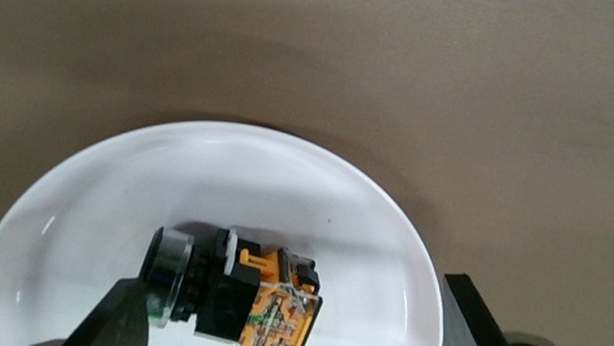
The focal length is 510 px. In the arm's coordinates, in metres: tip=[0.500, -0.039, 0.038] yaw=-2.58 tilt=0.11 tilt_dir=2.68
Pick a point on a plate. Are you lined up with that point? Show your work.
Plate: at (77, 233)
Going straight down, the gripper lands at: (293, 223)
Offset right in the picture: about -0.086 m
Offset up in the picture: about 0.000 m
Picture right, in the arm's axes = (cos(yaw), sin(yaw)) = (cos(-2.58), sin(-2.58)) = (-0.846, -0.533)
Picture up, in the arm's axes = (-sin(yaw), cos(yaw)) = (0.533, -0.846)
Move = offset right * picture right + offset up * picture up = -0.086 * (-0.846, -0.533) + 0.000 * (0.533, -0.846) = (0.073, 0.046) m
New position = tip + move = (0.500, -0.039) + (0.073, 0.046) = (0.573, 0.007) m
Distance to move = sqrt(0.073^2 + 0.046^2) = 0.086 m
Lined up (within 0.02 m)? 0.086 >= 0.02, so no
